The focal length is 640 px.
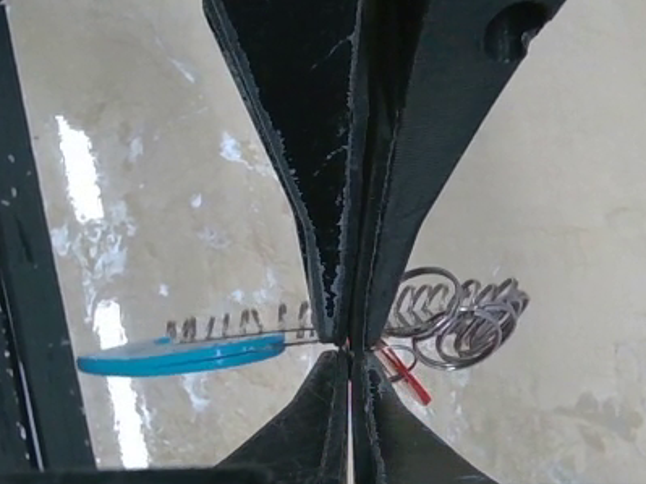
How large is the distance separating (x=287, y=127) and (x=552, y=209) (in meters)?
0.459

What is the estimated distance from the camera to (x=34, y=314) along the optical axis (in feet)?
1.520

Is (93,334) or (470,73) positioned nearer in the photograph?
(470,73)

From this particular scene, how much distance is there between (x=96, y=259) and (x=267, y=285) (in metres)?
0.126

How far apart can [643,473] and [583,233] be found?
0.198m

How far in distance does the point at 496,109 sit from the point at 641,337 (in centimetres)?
22.1

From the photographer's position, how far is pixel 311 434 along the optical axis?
0.300 feet

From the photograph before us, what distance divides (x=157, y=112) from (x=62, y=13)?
103 mm

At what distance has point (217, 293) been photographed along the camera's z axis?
0.476m

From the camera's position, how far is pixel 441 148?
0.100 meters

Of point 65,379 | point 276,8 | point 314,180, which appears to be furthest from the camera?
point 65,379

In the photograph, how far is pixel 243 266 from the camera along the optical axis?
0.480 meters

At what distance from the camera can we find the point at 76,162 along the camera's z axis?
0.482 m

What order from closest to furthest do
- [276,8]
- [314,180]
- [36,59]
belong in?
[276,8] < [314,180] < [36,59]

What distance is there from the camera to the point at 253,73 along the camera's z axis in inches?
3.37

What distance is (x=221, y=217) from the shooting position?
1.590ft

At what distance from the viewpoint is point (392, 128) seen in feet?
0.313

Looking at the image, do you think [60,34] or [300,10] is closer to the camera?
[300,10]

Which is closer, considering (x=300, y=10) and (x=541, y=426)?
(x=300, y=10)

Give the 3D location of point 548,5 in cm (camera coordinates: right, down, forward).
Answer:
(2.8, -2.9, 8.0)

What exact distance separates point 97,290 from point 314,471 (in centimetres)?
42.3

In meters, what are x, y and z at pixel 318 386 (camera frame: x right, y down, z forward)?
(-0.001, 0.027, 0.116)

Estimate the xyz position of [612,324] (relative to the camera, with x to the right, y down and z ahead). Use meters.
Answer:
(0.235, 0.067, 0.499)
